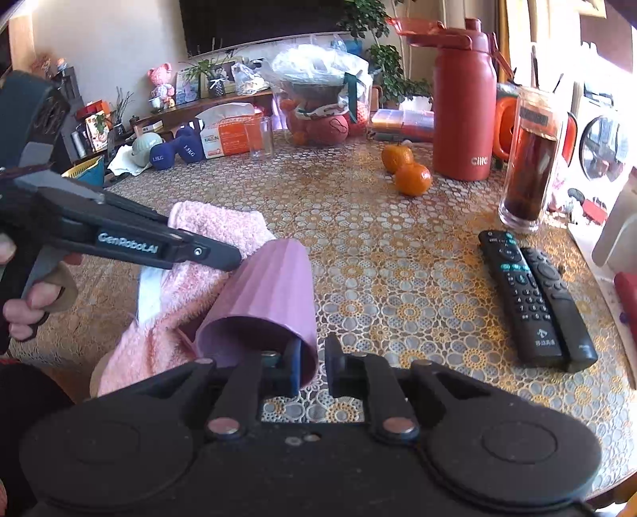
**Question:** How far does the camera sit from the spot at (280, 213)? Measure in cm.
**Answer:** About 38.4cm.

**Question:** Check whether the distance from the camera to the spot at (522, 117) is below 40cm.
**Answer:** yes

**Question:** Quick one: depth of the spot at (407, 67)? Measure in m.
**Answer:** The depth is 1.471m.

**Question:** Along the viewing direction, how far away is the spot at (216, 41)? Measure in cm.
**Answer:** It's about 150.3cm away.

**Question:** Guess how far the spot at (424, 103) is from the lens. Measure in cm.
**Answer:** Roughly 149.6cm from the viewpoint.

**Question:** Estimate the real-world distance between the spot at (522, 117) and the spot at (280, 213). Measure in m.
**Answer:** 0.328m or so.

